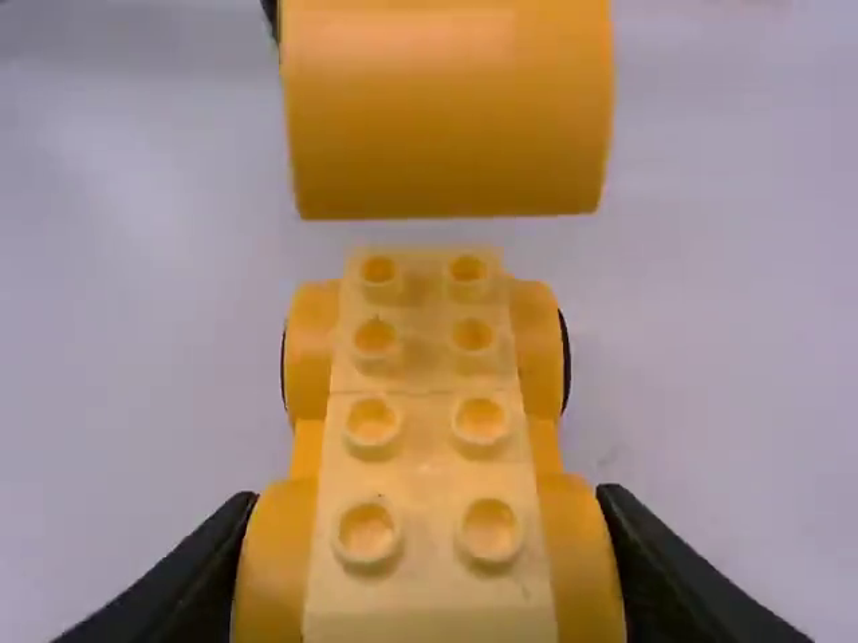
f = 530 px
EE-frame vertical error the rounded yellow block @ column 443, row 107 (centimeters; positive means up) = +7
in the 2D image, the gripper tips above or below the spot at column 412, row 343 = below
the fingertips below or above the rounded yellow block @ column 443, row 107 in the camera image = below
